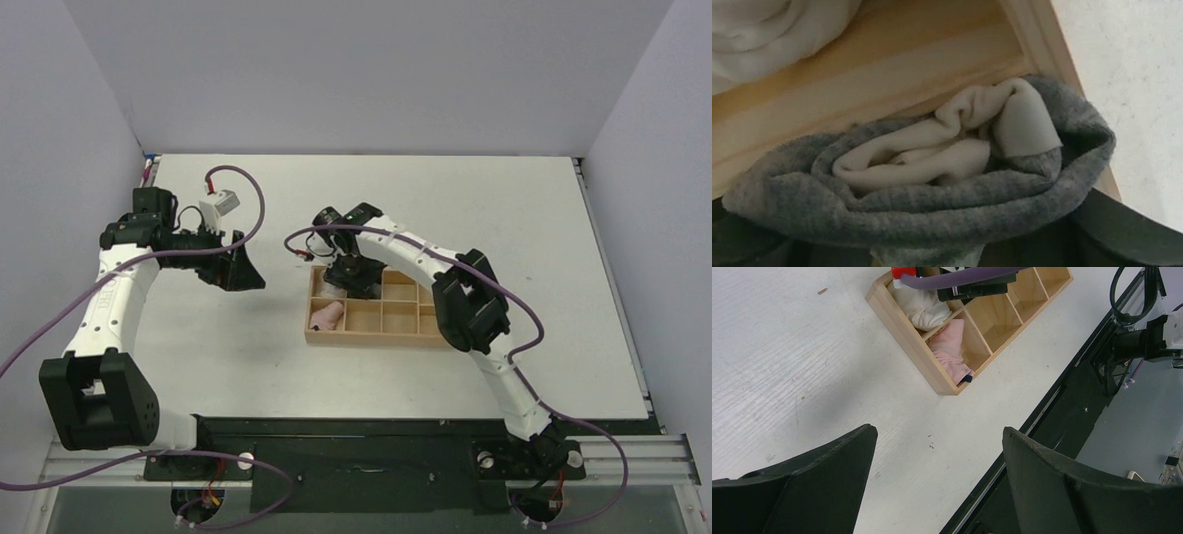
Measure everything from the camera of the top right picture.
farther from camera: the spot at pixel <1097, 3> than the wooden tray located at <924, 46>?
Yes.
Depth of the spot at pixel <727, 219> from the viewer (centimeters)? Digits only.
8.5
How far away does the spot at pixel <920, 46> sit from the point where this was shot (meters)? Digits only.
0.107
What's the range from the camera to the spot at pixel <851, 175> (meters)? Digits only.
0.090
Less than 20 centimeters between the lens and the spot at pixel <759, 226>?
Yes.
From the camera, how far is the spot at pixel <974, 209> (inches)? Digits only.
3.4
